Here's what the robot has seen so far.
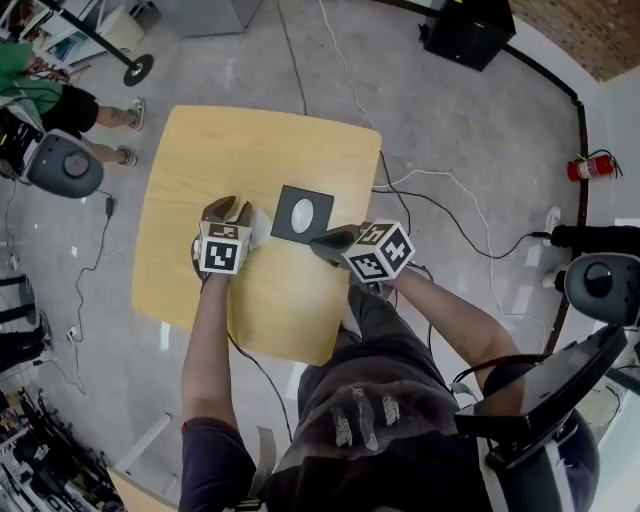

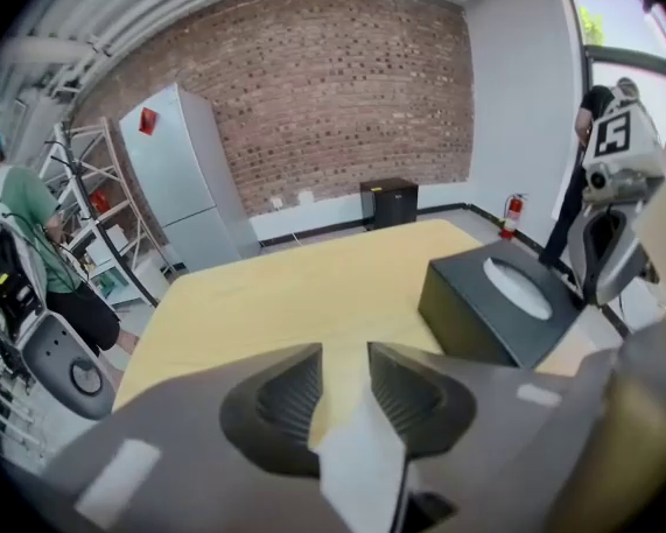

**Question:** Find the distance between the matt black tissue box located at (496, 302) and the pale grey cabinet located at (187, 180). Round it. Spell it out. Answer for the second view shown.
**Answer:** One hundred forty-six centimetres

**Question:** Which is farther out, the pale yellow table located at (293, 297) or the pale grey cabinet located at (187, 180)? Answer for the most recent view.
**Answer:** The pale grey cabinet

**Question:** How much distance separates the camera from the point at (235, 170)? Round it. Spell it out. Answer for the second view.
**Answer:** One hundred forty-one centimetres

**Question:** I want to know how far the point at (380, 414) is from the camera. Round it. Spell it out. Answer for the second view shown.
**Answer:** Twelve centimetres

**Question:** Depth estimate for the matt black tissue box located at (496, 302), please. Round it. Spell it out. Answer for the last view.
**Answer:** Ten centimetres

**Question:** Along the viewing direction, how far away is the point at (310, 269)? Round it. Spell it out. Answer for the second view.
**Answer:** Twenty-eight centimetres

